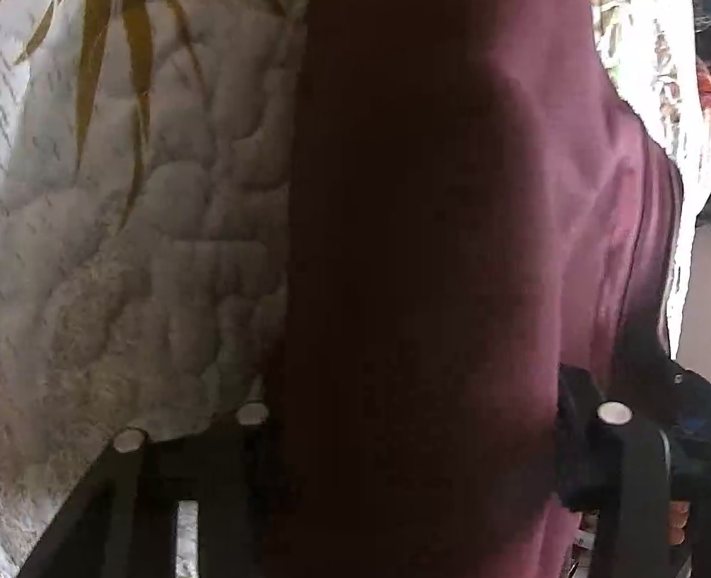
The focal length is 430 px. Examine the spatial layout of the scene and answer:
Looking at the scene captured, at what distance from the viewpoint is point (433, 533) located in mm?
74

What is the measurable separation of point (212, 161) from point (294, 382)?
2.29 inches

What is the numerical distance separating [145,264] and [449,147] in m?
0.076

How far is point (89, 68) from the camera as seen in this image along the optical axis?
0.075 m

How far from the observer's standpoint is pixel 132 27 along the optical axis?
0.078m

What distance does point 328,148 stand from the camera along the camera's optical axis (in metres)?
0.087

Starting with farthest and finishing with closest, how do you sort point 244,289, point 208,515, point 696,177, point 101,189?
point 696,177 → point 244,289 → point 101,189 → point 208,515

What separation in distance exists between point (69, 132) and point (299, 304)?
6.6 centimetres

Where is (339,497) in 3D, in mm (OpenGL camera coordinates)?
(-5, -42, -80)

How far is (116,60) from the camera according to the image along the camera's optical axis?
79 mm

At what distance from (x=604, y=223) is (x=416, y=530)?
14.7 centimetres

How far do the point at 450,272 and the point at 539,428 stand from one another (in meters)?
0.038

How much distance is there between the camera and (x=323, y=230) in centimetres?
8.7

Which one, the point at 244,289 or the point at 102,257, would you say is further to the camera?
the point at 244,289

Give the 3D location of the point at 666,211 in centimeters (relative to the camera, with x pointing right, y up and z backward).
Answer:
(18.8, 4.3, -21.1)

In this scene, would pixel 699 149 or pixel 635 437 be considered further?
pixel 699 149

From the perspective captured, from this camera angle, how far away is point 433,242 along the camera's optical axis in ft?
0.257

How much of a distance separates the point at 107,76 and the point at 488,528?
0.413ft

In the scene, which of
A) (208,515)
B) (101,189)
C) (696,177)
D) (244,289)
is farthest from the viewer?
(696,177)

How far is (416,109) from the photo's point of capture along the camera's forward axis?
7.9 cm

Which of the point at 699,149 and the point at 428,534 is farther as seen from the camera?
the point at 699,149

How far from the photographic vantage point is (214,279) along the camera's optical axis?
0.112m

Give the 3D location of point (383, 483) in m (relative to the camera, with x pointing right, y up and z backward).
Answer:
(0.004, -0.038, -0.077)
